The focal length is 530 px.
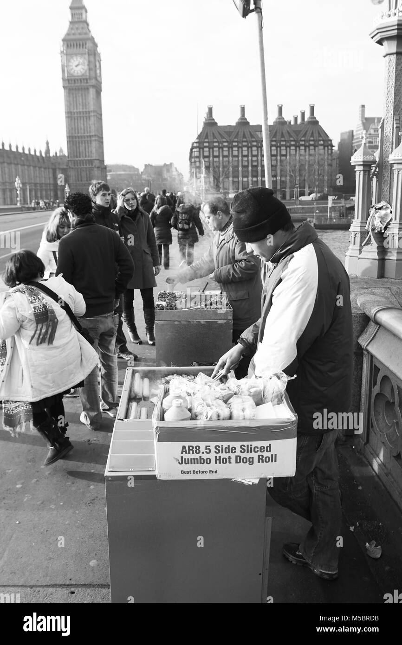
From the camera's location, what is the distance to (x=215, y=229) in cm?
490

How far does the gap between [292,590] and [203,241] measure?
1392 cm

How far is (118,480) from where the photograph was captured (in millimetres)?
2049

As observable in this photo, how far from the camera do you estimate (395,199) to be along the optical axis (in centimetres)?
766

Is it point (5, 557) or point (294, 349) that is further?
point (5, 557)

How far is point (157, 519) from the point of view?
211 cm

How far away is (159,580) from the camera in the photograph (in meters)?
2.17

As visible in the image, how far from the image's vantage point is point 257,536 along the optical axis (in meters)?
2.15

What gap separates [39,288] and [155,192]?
61.2 metres

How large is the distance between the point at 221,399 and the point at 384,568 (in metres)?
1.51

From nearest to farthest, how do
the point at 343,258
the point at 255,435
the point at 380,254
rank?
the point at 255,435
the point at 380,254
the point at 343,258

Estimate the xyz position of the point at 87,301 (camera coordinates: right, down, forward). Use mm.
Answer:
(-986, -179, 4590)

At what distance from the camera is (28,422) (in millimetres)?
4008

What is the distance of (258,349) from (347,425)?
31.2 inches

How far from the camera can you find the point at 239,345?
8.80 ft

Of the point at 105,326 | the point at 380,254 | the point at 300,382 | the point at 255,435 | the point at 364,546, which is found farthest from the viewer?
the point at 380,254

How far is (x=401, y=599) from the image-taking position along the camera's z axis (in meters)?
2.62

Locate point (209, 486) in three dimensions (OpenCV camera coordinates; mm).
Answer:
(32, 640, 2074)

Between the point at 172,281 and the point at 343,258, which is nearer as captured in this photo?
the point at 172,281

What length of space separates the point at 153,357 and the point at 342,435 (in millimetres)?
3103

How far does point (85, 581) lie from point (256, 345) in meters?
1.55

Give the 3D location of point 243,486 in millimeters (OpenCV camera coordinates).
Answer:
(166, 649, 2090)
